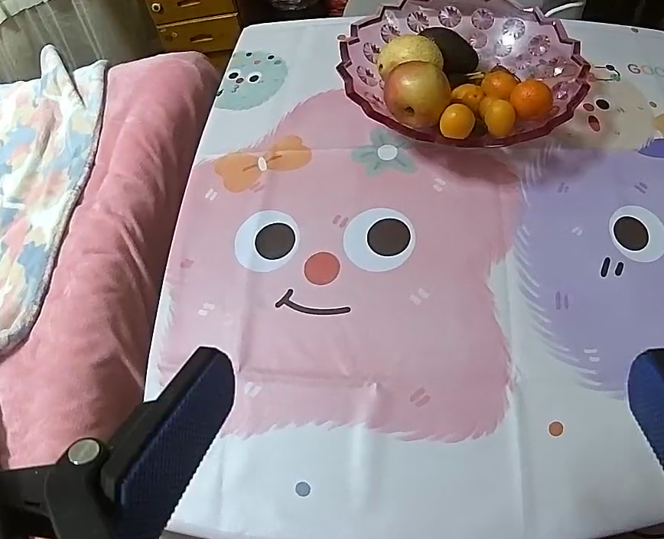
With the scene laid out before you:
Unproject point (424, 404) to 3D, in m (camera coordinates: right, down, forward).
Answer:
(0.073, 0.113, 0.375)

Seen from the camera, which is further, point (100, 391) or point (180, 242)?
point (100, 391)

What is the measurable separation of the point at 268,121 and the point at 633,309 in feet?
1.475

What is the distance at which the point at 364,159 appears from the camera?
49.4 centimetres

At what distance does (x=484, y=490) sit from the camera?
335 mm

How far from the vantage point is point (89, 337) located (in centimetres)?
61.8

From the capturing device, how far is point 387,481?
35.3 centimetres

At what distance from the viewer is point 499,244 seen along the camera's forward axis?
1.391 feet

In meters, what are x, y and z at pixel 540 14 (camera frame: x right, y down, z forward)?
(0.244, -0.310, 0.470)

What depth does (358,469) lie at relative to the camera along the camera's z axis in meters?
0.361

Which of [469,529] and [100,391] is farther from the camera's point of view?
[100,391]

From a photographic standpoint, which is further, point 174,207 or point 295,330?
point 174,207

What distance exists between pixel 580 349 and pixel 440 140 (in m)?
0.227

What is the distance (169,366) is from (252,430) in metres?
0.104

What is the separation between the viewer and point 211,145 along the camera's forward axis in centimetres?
54.1

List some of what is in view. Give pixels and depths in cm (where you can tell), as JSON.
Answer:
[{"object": "dark avocado", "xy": [456, 50], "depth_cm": 48.7}, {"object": "yellow pear", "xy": [410, 53], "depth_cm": 44.6}, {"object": "red apple", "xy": [415, 93], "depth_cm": 40.6}, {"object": "cartoon cloth", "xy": [429, 283], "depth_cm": 42.1}, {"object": "pink glass fruit bowl", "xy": [548, 50]}]

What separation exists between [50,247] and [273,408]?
514 mm

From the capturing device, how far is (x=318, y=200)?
480 millimetres
